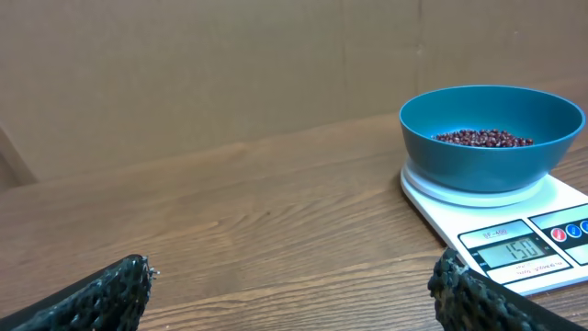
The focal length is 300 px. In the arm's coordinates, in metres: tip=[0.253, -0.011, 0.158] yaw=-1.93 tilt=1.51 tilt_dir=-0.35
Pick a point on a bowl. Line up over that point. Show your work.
Bowl: pixel (527, 111)
Where the gripper would land: below the image
Gap right in the image ≈ 0.261 m
Gap up in the image ≈ 0.268 m
Image right, in the arm's axes = (cos(yaw), sin(yaw)) = (cos(-1.93), sin(-1.93)) = (-0.352, -0.936)
Image up, in the arm's axes = (-sin(yaw), cos(yaw)) = (0.936, -0.352)
Move = gap right × image right + gap up × image up = 0.261 × (-0.352, -0.936) + 0.268 × (0.936, -0.352) = (0.159, -0.339) m
Goal = tip + move = (0.253, -0.011) + (0.159, -0.339) = (0.412, -0.350) m
Distance to move = √(0.159² + (-0.339)²) = 0.374 m
Lined up before moving (within 0.02 m)? 0.374 ≥ 0.02, so no
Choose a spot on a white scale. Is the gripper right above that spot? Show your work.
White scale: pixel (515, 233)
Where the gripper would land: below the image
Gap right in the image ≈ 0.186 m
Gap up in the image ≈ 0.145 m
Image right, in the arm's axes = (cos(yaw), sin(yaw)) = (cos(-1.93), sin(-1.93)) = (-0.352, -0.936)
Image up, in the arm's axes = (-sin(yaw), cos(yaw)) = (0.936, -0.352)
Move = gap right × image right + gap up × image up = 0.186 × (-0.352, -0.936) + 0.145 × (0.936, -0.352) = (0.070, -0.225) m
Goal = tip + move = (0.253, -0.011) + (0.070, -0.225) = (0.323, -0.236) m
Distance to move = √(0.070² + (-0.225)²) = 0.236 m
Lined up (within 0.02 m)? 0.236 ≥ 0.02, so no
